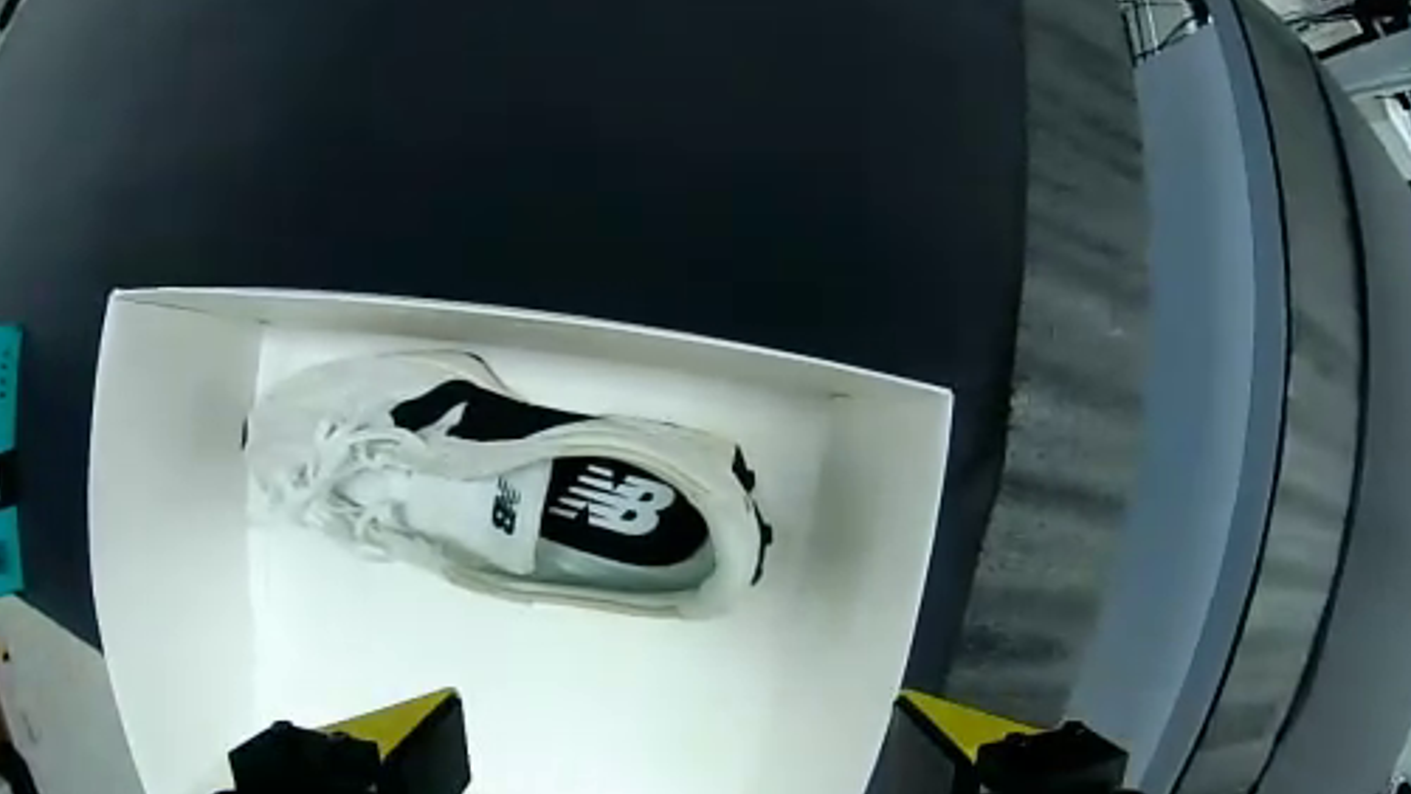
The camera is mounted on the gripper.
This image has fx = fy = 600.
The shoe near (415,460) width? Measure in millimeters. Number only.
87
